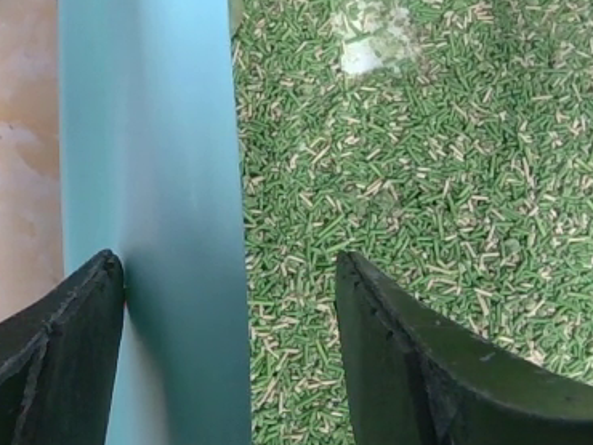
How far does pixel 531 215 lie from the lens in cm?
27.3

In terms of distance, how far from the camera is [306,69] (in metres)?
0.272

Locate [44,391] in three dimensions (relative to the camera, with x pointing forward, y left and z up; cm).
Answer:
(8.3, 3.4, -2.3)

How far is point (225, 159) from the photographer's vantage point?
112 millimetres

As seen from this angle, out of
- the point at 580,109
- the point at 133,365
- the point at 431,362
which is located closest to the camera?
the point at 431,362

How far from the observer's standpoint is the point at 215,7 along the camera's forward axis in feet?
0.366

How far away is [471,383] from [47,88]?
228 mm

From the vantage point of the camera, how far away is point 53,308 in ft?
0.343

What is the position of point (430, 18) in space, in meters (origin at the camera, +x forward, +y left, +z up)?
(0.281, -0.059, 0.091)

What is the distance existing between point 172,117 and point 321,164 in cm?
16.3

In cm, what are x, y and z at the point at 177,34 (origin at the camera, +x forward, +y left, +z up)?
(11.1, 2.2, 3.4)

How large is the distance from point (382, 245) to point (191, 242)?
163 mm

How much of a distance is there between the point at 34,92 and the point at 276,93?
0.338 feet

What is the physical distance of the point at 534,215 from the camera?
273 millimetres

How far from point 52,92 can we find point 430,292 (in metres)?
0.177

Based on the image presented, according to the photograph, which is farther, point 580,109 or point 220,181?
point 580,109

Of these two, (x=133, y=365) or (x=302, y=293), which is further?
(x=302, y=293)

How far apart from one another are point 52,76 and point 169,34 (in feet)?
0.542

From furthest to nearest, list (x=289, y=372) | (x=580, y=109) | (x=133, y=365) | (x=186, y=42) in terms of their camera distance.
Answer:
(x=580, y=109) → (x=289, y=372) → (x=133, y=365) → (x=186, y=42)

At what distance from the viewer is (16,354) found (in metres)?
0.084

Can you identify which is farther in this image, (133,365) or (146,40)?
(133,365)

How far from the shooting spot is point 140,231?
124 millimetres

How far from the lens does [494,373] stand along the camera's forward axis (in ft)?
0.275
